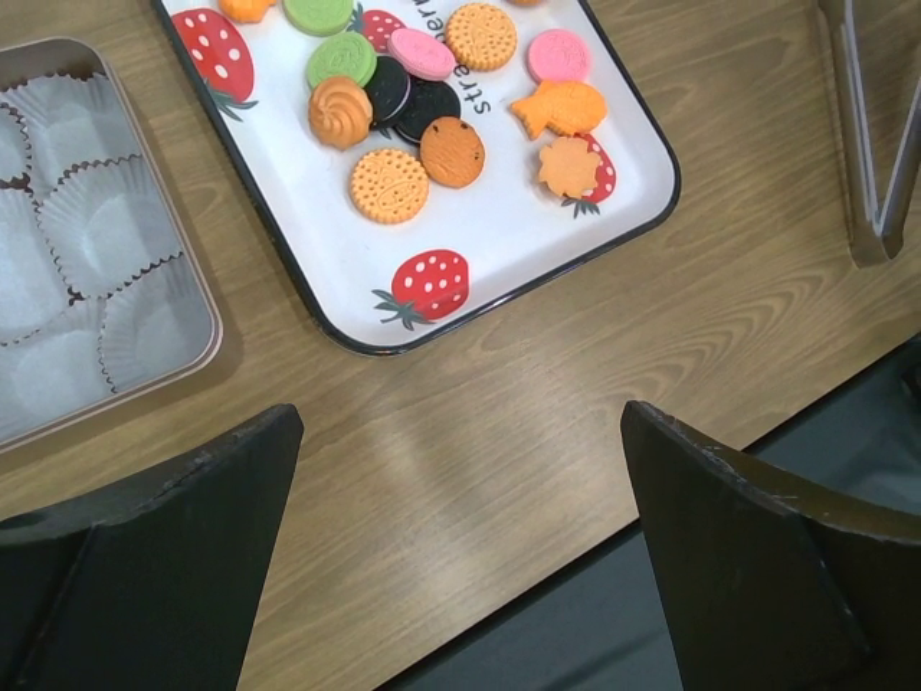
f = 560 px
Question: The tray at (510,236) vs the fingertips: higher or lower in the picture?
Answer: higher

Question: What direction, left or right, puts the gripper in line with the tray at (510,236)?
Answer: right

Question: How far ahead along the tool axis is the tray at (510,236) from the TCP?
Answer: 20.8cm

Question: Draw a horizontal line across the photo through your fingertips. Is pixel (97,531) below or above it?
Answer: below

